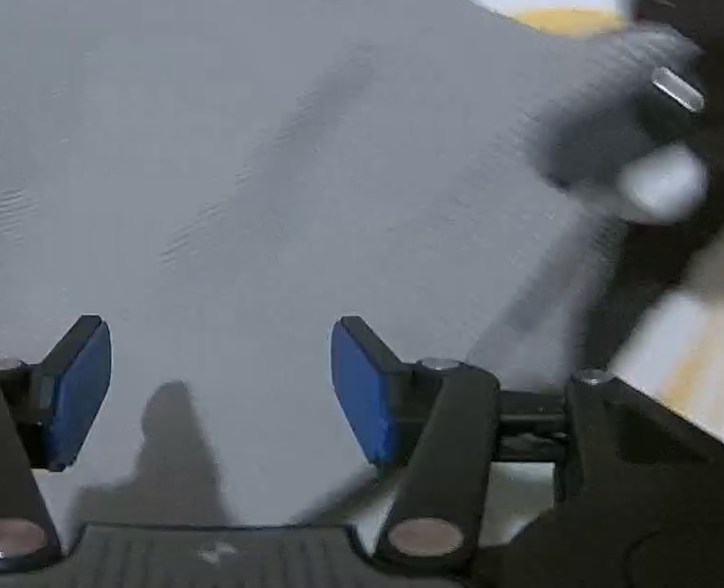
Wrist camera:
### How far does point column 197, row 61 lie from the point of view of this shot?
10 inches

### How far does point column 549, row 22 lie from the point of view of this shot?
11 inches

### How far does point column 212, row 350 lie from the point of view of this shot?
8 inches

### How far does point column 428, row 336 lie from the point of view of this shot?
8 inches

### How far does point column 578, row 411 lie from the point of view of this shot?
4 inches

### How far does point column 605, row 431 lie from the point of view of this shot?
3 inches

